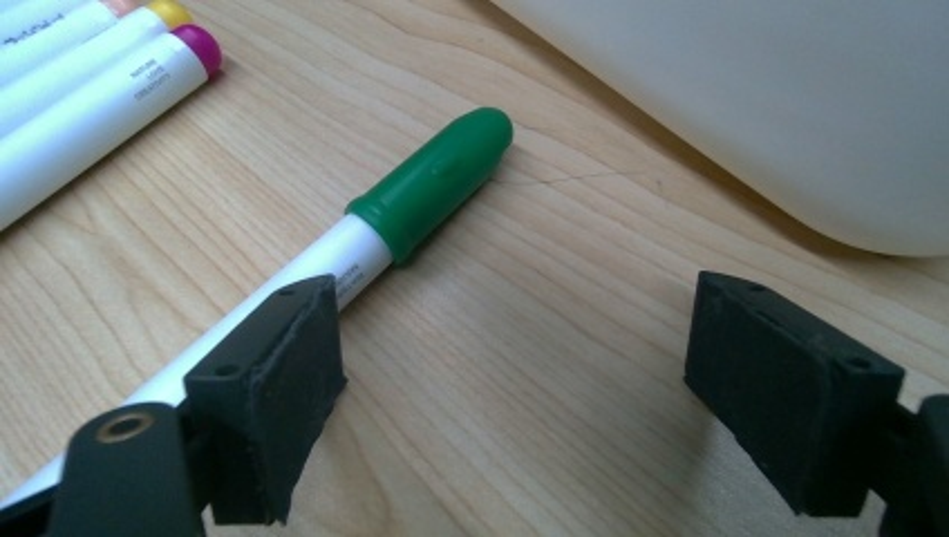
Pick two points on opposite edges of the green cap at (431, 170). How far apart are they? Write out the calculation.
Actual size ≈ 1.6 cm
Edge pixels: (414, 152), (462, 202)
Apparent size = sqrt((462 - 414)^2 + (202 - 152)^2) = 69 px
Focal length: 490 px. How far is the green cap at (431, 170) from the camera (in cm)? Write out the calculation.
Distance = focal length * actual size / apparent size = 490 * 1.6 / 69 = 11.4 cm
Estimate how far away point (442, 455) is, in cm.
9.5
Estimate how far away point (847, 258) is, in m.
0.117
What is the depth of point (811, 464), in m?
0.062
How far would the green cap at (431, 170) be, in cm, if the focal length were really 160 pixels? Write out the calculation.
Distance = focal length * actual size / apparent size = 160 * 1.6 / 69 = 3.7 cm
